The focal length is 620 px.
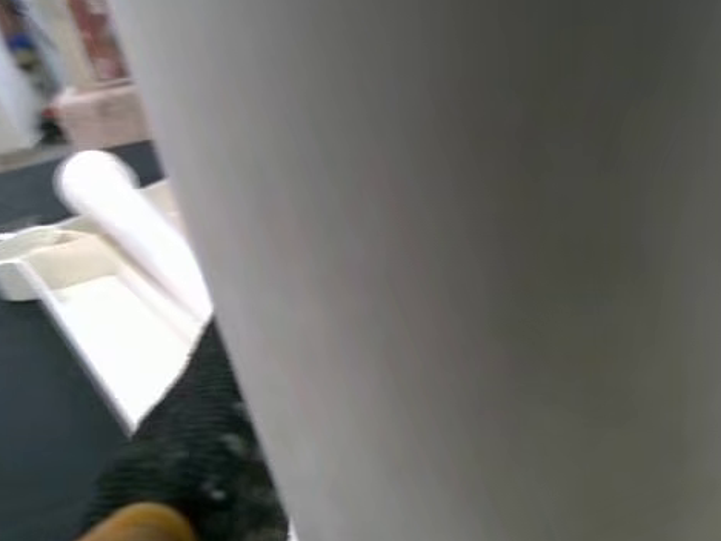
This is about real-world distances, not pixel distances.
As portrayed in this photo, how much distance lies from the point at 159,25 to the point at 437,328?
0.035 metres

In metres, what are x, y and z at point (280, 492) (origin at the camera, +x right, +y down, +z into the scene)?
(-0.008, 0.023, 0.067)

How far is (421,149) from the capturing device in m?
0.047

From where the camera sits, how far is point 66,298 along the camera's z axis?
0.420 meters

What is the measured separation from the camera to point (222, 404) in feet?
0.222

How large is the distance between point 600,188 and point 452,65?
0.048ft

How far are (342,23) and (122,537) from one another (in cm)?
5.2

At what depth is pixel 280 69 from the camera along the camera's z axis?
1.89 inches

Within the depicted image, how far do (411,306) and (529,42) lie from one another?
2.3 cm

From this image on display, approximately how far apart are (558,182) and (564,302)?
0.40 inches

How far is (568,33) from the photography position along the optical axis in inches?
1.70

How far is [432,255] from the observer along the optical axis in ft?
0.165

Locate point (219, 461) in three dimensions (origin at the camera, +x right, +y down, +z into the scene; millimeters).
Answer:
(-14, 20, 65)

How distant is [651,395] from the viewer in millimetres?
54

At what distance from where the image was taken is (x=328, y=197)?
51 mm

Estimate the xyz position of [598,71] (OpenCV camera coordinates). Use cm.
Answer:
(1.7, -1.4, 4.4)

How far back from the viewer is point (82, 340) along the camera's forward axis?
1.241 ft
